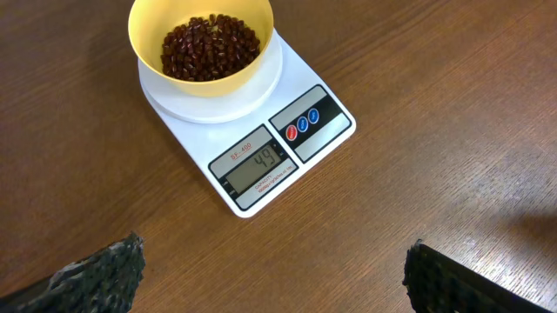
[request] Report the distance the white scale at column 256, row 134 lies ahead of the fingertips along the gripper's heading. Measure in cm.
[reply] Roughly 18.5 cm ahead of the tips.
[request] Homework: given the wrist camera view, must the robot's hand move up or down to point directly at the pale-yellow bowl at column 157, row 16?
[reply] Should be up.
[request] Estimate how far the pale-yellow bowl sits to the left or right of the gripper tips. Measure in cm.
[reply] My estimate is 11.0 cm to the left.
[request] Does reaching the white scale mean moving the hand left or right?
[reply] left
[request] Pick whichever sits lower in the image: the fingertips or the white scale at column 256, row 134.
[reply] The fingertips are lower in the image.
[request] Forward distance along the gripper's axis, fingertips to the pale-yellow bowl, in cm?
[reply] The pale-yellow bowl is 21.5 cm ahead.
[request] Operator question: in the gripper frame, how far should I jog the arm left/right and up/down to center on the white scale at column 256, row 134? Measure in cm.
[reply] Move 2.2 cm to the left and 2.9 cm down.
